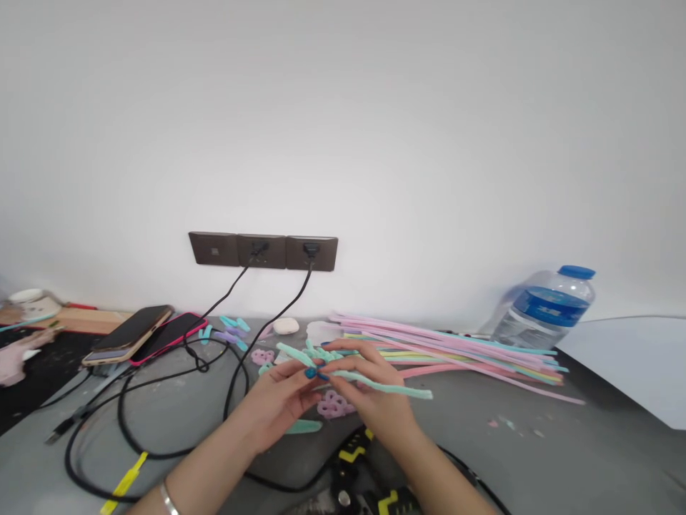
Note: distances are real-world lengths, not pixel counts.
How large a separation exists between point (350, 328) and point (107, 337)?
0.487 m

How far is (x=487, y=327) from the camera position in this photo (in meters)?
0.516

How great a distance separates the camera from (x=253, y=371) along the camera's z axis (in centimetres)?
33.7

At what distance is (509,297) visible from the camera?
1.564 feet

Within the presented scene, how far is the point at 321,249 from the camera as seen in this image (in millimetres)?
369

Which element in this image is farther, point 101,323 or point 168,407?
point 101,323

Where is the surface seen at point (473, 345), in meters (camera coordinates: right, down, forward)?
(0.198, 0.187, 0.415)

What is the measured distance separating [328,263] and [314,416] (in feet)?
0.942

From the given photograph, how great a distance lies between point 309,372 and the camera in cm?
25.2

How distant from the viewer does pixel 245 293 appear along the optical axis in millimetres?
429

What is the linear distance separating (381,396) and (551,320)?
0.319m

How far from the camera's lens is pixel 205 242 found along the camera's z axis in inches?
13.49

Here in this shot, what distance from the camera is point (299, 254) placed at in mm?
372

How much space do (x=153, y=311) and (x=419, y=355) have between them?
0.564 metres

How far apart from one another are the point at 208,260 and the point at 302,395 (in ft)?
1.026

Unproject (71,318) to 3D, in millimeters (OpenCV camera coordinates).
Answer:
(-627, 188, 383)

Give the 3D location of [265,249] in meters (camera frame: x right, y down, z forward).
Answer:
(-0.136, -0.018, 0.363)

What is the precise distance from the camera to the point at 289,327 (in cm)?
42.6

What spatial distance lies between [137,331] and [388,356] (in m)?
0.493
